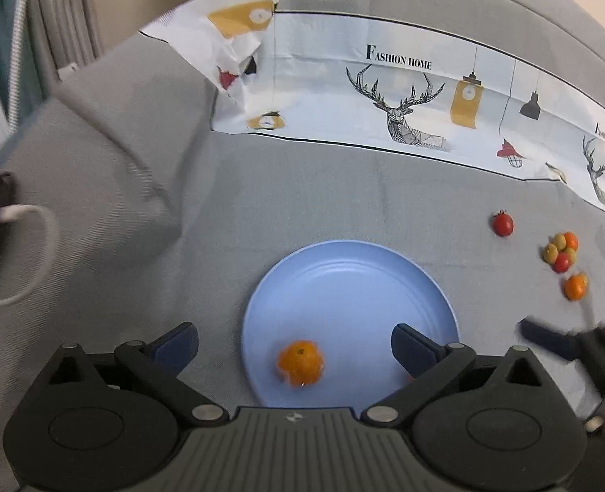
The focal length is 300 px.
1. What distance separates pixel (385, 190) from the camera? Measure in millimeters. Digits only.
381
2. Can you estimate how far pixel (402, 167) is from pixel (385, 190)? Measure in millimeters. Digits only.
65
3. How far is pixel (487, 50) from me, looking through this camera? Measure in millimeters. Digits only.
390
